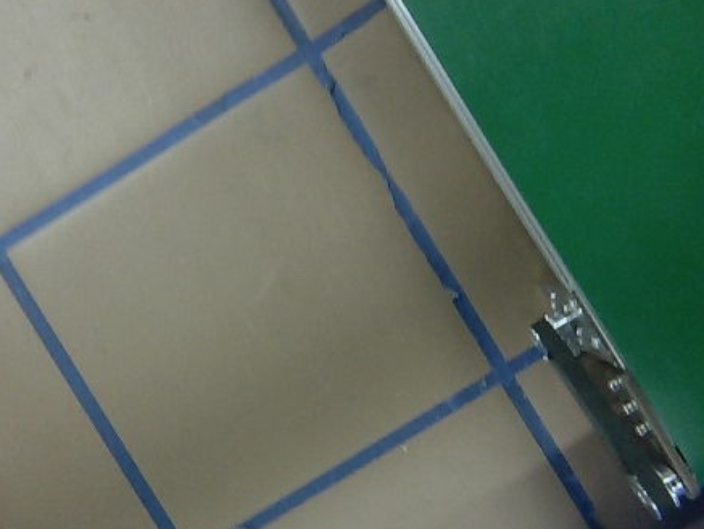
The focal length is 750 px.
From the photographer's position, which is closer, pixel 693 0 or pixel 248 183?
pixel 693 0

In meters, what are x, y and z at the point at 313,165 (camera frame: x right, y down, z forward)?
(-0.025, -0.064, 0.483)

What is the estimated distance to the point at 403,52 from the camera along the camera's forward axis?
48.4 cm

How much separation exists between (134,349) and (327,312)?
0.421 feet

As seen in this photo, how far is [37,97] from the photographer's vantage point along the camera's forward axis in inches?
18.95

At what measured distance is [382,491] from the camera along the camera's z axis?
483 millimetres

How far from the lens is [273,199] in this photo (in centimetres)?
48.3

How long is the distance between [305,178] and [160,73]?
11.5 cm

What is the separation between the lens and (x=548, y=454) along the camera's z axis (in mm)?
484

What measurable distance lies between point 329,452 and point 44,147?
0.27 m

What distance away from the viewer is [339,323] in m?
0.48

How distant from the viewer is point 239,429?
482mm

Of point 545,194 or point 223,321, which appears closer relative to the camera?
point 545,194

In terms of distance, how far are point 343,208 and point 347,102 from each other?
0.222 feet

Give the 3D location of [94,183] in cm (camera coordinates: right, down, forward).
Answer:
(-16.7, -5.3, 48.2)

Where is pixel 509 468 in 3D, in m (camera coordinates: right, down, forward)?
(0.102, 0.132, 0.484)

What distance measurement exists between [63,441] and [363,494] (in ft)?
0.65

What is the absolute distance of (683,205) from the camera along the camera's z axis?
0.41 metres

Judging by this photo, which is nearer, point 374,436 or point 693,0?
point 693,0

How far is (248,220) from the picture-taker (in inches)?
19.00

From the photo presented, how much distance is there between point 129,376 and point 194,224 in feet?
0.35
